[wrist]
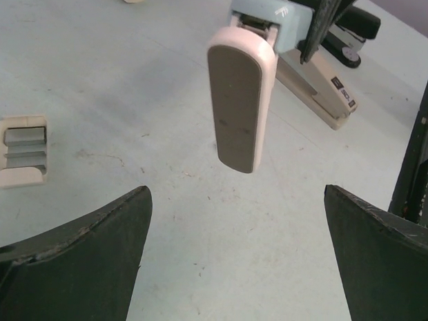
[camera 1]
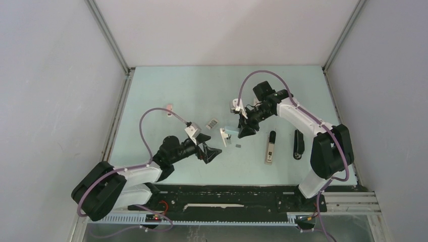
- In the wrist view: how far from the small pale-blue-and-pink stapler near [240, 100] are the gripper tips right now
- 1.8 in
